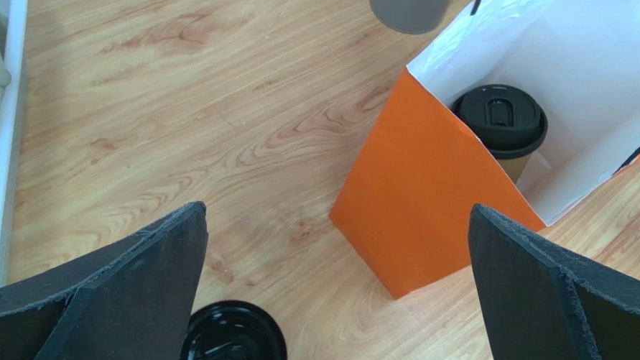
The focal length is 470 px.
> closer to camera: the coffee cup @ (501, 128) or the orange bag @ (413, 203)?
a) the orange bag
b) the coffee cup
a) the orange bag
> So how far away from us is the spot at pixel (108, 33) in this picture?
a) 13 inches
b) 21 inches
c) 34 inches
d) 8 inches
b) 21 inches
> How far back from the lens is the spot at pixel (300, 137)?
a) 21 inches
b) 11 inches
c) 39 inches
a) 21 inches
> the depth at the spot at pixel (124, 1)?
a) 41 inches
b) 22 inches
b) 22 inches
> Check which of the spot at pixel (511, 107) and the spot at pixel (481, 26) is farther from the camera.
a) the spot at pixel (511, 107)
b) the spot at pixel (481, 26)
a) the spot at pixel (511, 107)
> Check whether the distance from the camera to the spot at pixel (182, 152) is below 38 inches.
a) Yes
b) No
a) Yes
